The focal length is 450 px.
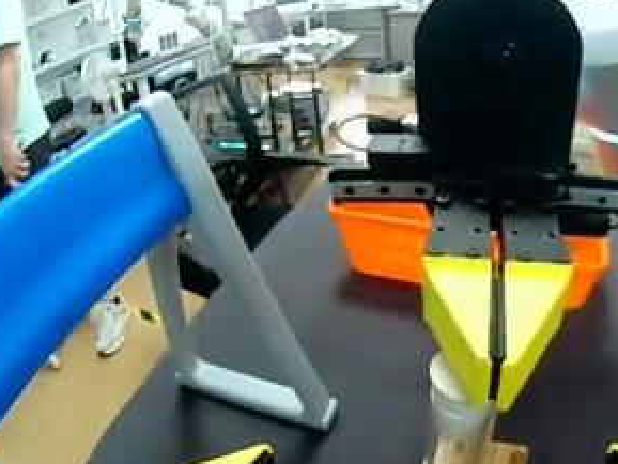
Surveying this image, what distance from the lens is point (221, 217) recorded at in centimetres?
27.9

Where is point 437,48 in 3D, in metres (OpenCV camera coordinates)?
(0.045, -0.073, 0.162)

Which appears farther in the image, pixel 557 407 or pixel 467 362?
pixel 557 407

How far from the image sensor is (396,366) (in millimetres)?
396

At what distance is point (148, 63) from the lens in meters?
2.927

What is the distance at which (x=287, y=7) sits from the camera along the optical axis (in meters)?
5.305

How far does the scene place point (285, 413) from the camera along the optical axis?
14.23 inches

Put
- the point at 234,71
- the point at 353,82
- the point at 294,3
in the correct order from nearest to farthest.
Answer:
the point at 234,71 → the point at 353,82 → the point at 294,3

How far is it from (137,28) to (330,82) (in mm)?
2287

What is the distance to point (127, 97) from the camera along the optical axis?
2.992 m

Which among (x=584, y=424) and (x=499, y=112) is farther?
(x=584, y=424)

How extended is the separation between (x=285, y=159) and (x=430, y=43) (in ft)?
4.152

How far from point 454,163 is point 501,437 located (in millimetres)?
250

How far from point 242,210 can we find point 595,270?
48.33 inches

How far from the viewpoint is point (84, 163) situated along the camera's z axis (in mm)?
211

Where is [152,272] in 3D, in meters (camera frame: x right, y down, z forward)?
(-0.122, 0.027, 0.335)

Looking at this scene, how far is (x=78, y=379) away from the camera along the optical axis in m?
1.561

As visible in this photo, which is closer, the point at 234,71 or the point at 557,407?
the point at 557,407

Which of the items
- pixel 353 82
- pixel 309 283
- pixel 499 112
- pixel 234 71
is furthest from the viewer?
pixel 353 82

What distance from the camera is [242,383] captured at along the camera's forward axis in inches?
15.51

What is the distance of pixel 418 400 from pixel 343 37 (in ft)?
7.351

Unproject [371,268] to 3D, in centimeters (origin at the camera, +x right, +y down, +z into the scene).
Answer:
(7.0, 4.1, 50.8)

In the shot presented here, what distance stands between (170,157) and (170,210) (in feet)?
0.100
